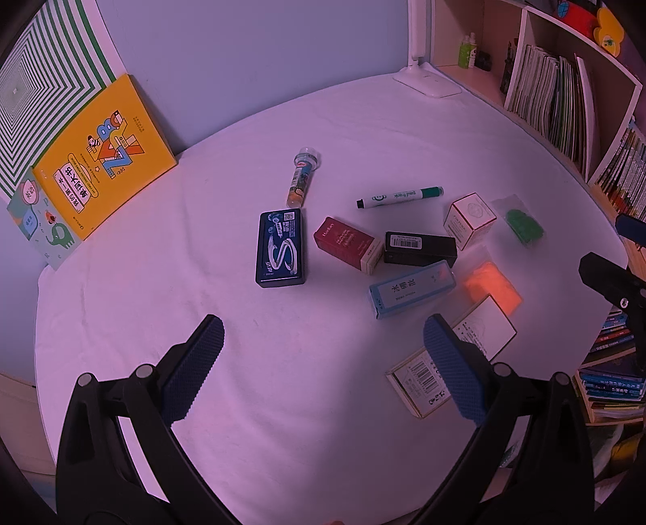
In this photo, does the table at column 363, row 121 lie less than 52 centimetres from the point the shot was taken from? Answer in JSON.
{"result": true}
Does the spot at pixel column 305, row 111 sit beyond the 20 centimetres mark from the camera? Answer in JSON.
{"result": true}
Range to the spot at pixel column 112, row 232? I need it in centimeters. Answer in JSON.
{"result_cm": 36.0}
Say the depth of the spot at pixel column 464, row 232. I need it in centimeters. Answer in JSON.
{"result_cm": 22.6}
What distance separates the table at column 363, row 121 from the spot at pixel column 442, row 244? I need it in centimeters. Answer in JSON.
{"result_cm": 26.8}
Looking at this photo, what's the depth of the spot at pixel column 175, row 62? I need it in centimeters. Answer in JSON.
{"result_cm": 28.9}
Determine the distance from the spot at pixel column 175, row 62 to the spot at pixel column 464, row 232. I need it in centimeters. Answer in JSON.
{"result_cm": 52.9}
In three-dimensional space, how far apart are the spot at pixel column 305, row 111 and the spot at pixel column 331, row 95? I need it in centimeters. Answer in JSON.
{"result_cm": 7.9}
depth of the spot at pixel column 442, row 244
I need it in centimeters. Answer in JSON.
{"result_cm": 22.8}
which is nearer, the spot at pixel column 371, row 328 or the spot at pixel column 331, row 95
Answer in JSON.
{"result": "spot at pixel column 371, row 328"}
